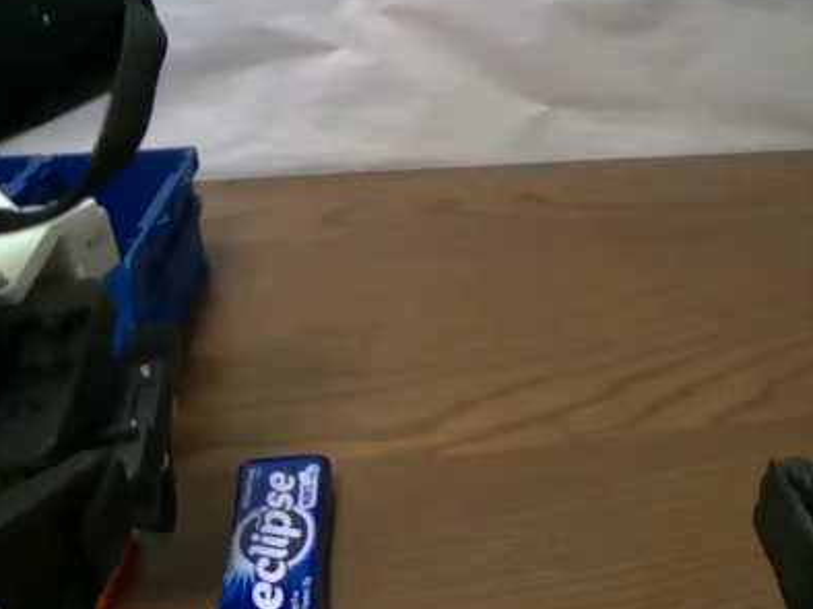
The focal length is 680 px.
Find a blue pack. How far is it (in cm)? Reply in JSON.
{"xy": [277, 564], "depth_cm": 25.1}
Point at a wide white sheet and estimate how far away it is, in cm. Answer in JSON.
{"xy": [424, 17], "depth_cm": 55.9}
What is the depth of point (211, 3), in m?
0.53
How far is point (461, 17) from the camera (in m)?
0.56
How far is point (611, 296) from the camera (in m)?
0.45
